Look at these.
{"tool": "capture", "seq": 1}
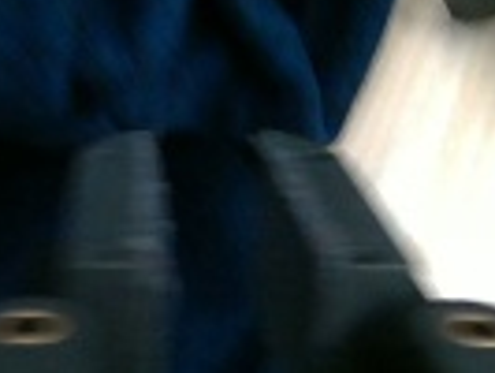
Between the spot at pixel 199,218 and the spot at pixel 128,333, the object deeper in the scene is the spot at pixel 199,218.
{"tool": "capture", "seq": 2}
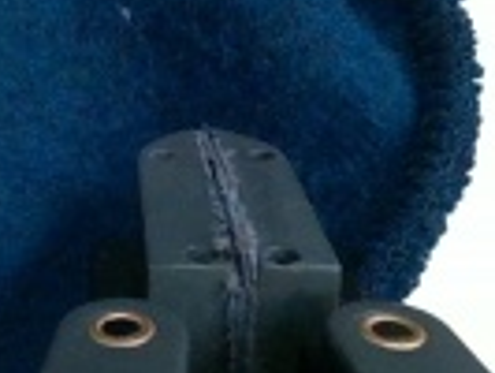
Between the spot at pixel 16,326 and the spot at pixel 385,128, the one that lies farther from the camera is the spot at pixel 385,128.
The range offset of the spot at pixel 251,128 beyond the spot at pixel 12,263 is 0.021 m.
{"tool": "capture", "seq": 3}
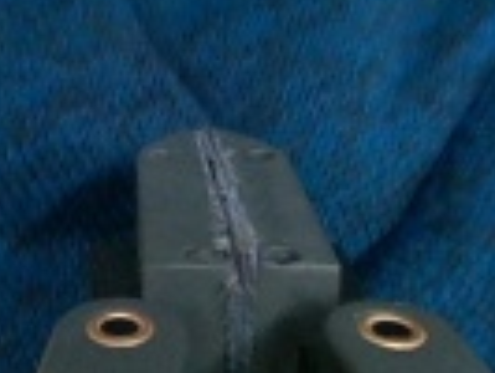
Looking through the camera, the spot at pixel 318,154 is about 0.102 m away.
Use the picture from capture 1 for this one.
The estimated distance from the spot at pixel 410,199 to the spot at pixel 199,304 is 0.076 m.
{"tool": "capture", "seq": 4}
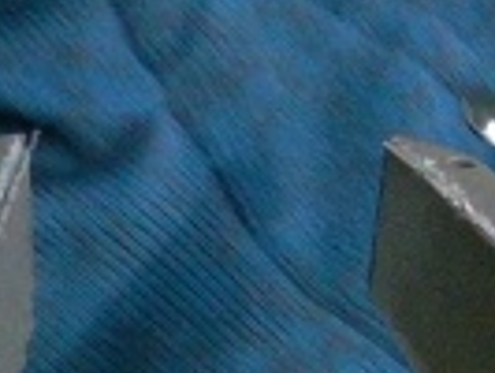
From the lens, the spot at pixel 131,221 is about 0.133 m away.
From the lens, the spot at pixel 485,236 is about 0.082 m away.
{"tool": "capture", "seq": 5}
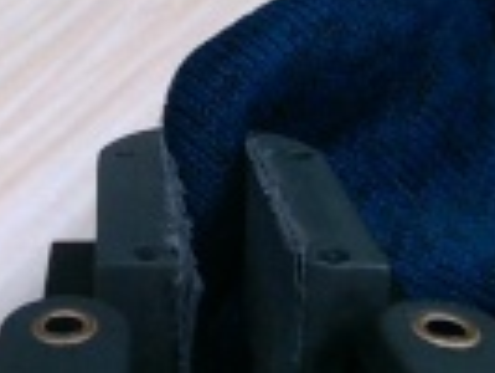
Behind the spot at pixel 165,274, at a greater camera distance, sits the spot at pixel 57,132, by 0.215 m.
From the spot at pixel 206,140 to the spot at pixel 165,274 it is 0.020 m.
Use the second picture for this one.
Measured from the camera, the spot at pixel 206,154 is 0.097 m away.
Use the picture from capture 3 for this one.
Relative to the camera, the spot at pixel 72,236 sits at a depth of 0.094 m.
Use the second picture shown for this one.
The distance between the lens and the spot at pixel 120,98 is 0.107 m.
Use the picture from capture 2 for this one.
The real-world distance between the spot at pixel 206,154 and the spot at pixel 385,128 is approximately 0.032 m.
